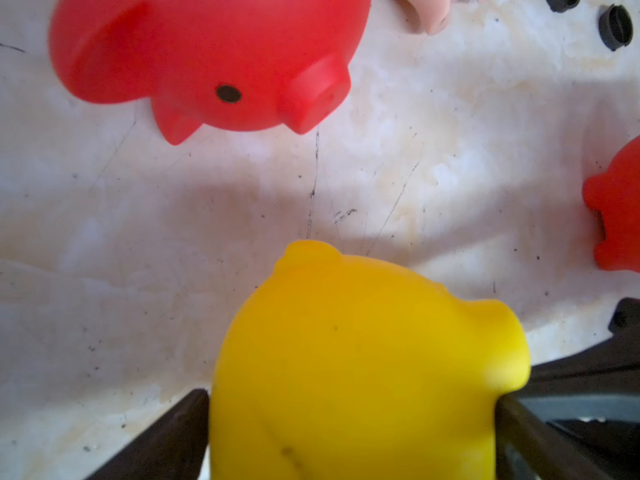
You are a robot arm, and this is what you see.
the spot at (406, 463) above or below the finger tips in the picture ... below
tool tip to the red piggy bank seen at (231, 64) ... 106 millimetres
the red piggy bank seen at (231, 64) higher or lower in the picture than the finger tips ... higher
